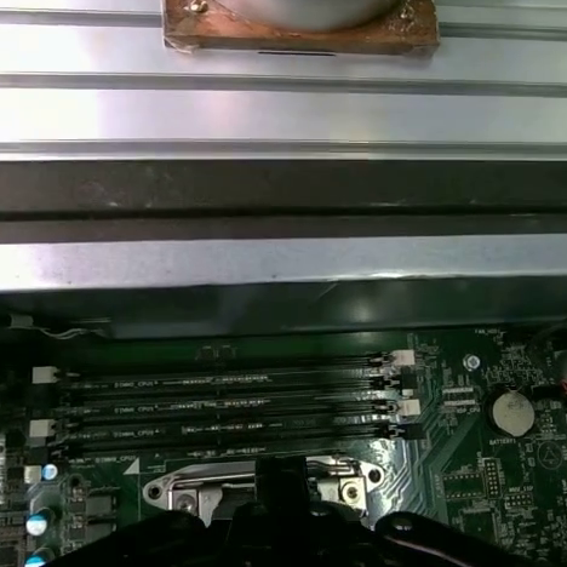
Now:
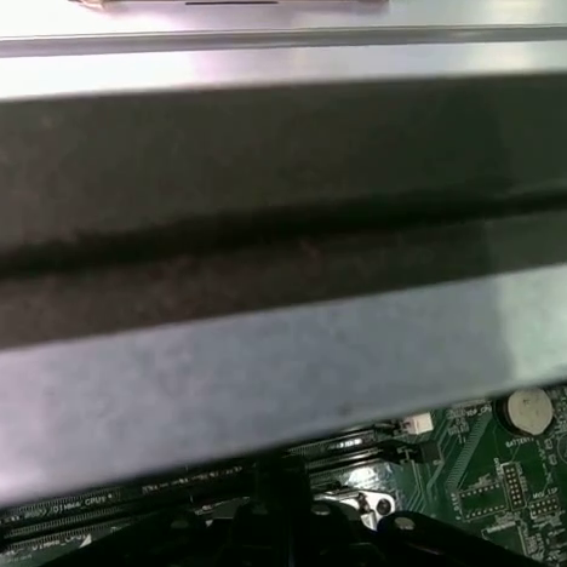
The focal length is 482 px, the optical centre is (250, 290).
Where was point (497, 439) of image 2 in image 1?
[481, 436]
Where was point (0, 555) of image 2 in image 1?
[73, 461]
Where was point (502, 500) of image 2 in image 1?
[480, 488]
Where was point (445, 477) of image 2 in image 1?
[431, 460]
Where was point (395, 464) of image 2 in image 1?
[387, 440]
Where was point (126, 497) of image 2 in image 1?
[169, 433]
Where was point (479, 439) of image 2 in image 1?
[465, 433]
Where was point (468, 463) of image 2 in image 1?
[453, 452]
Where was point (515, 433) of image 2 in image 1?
[498, 433]
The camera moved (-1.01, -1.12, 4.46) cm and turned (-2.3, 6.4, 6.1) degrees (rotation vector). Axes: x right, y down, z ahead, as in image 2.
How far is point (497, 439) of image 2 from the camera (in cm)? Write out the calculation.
Match in image 1: (481, 436)
Lens distortion: small
With the camera's turn undone = (481, 436) rotated by (2.3, -6.4, -6.1) degrees = (428, 388)
Parallax in x = 428 − 497 = -69 px
Pixels from centre = 428 − 250 = 178 px
Depth = (focal length × move right − pixels from centre × move ahead) ÷ parallax = (482 × (-1.01) − 178 × 4.46) ÷ (-69) = (-486.82 − 793.88) ÷ (-69) = -1280.7 ÷ (-69) = 18.6 cm
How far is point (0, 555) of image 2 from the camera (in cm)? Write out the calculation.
Match in image 1: (73, 461)
Lens distortion: small
With the camera's turn undone = (73, 461) rotated by (2.3, -6.4, -6.1) degrees = (31, 468)
Parallax in y = 468 − 555 = -87 px
Pixels from centre = 468 − 290 = 178 px
Depth = (focal length × move down − pixels from centre × move ahead) ÷ parallax = (482 × (-1.12) − 178 × 4.46) ÷ (-87) = (-539.84 − 793.88) ÷ (-87) = -1333.72 ÷ (-87) = 15.3 cm
